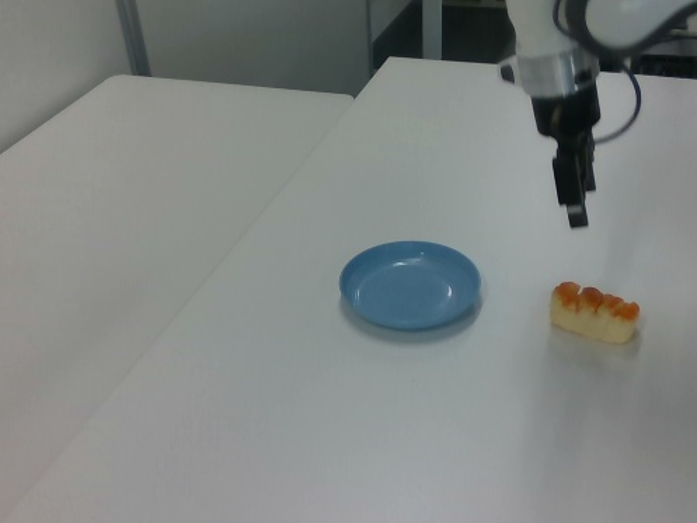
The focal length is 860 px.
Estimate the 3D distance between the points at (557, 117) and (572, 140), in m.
0.04
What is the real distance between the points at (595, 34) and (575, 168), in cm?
18.8
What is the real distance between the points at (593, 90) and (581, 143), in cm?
7.0
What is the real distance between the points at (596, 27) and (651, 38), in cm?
5.4
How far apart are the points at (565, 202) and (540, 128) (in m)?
0.09
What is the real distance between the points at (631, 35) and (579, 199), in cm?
22.5
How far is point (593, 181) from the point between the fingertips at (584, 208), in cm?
4.7
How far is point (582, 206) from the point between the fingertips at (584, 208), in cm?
5.8
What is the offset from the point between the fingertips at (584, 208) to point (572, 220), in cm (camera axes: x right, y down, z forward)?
-2.7, 2.0, -4.7
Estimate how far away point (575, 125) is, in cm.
99.1
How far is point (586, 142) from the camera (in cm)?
104.2
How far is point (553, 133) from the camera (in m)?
1.00
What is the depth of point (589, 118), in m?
0.99
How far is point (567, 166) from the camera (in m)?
0.99
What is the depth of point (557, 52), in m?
0.94
